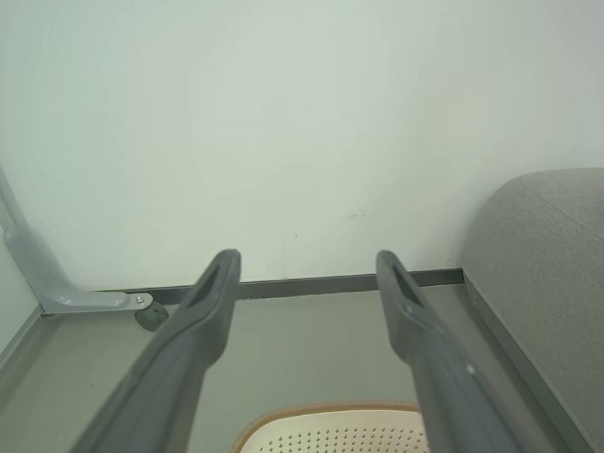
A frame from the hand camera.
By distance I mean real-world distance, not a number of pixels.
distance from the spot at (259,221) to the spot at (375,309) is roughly 34.6 cm
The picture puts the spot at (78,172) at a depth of 61.0 cm.
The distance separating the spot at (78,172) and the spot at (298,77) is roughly 42.2 cm.
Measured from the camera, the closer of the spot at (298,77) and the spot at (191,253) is the spot at (298,77).
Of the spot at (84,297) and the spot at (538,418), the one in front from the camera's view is the spot at (538,418).
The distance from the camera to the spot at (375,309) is 79.4 cm.
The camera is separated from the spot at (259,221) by 70.6 cm.
